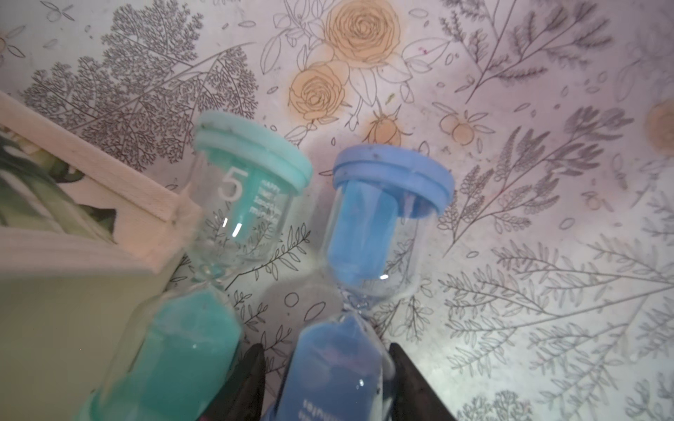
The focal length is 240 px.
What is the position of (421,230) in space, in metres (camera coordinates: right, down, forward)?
(0.041, 0.005, 0.106)

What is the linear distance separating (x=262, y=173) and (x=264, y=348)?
0.067 m

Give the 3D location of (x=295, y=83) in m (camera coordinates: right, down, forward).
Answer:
(-0.016, -0.061, 0.114)

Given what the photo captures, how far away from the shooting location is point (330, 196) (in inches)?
4.21

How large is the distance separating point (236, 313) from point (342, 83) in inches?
4.29

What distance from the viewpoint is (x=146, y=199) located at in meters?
0.106

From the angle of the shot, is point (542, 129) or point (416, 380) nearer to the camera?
point (416, 380)

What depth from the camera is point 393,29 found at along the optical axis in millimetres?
117

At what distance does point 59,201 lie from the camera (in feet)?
0.343

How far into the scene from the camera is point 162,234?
0.104 meters

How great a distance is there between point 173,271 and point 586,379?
0.593 feet

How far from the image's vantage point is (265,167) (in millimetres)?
86

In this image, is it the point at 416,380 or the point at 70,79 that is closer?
the point at 416,380

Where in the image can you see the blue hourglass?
(358, 262)

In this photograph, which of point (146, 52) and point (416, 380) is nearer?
point (416, 380)

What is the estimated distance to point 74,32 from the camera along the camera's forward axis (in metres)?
0.116

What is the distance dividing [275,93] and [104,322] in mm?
119

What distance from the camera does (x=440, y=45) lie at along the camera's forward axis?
11.7cm

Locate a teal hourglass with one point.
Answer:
(241,204)
